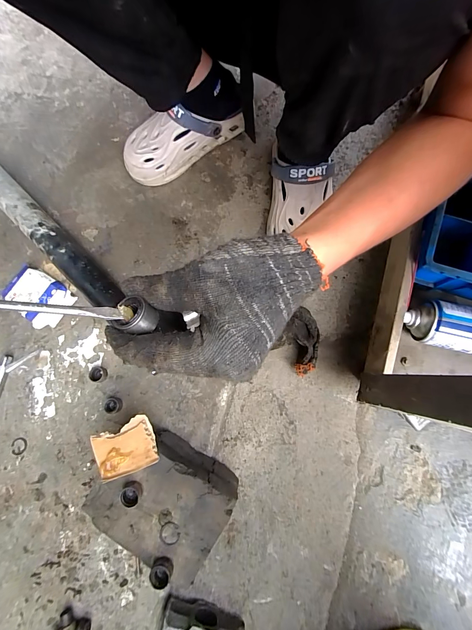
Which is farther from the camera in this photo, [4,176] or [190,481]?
[4,176]

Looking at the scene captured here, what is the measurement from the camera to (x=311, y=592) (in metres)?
0.41

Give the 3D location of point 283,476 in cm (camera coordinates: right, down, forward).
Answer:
(7.2, 24.5, 43.7)

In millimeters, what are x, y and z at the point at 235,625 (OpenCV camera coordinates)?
(-1, 400, 371)

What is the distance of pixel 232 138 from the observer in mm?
546

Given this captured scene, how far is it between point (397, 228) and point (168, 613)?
20.29 inches

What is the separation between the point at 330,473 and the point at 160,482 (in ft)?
0.83

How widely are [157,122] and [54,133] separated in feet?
0.76

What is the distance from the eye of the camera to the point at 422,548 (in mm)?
431

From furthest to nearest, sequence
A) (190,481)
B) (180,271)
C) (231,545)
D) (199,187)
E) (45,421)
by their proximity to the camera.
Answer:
(199,187)
(45,421)
(231,545)
(190,481)
(180,271)

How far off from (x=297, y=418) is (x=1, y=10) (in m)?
0.97

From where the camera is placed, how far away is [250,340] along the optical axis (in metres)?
0.16

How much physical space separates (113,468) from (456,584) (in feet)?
1.68

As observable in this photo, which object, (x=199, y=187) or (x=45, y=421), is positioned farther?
(x=199, y=187)

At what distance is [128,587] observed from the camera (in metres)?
0.40

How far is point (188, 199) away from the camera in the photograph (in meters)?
0.53

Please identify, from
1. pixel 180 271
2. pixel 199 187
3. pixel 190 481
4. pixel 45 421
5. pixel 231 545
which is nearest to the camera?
pixel 180 271

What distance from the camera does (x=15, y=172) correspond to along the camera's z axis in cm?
53.4

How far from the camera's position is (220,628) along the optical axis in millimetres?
363

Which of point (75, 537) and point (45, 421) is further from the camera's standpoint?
point (45, 421)

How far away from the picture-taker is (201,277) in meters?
0.16

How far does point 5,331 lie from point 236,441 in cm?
43.4

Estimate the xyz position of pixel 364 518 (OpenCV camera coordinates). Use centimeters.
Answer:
(20.1, 31.7, 44.8)
